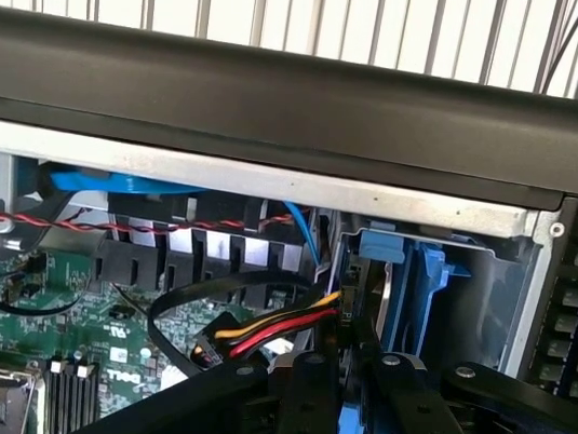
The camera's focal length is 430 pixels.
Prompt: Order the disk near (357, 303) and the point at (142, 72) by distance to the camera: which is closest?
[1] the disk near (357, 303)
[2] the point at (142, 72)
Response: 2

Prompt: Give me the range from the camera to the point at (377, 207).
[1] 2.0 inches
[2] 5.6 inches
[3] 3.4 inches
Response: 2

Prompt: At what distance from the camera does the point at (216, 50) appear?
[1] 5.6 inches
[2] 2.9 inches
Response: 1

